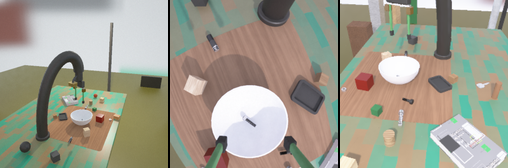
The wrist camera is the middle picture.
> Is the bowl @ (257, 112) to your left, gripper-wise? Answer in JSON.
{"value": false}
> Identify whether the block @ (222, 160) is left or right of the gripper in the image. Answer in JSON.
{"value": "left"}
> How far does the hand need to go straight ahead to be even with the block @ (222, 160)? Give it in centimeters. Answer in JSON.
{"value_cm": 13.1}
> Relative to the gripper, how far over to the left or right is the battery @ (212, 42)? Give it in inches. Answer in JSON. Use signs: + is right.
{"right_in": -3.9}
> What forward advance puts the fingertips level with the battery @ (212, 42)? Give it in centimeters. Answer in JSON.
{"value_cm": 15.8}
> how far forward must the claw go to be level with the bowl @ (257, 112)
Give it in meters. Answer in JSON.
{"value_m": 0.175}
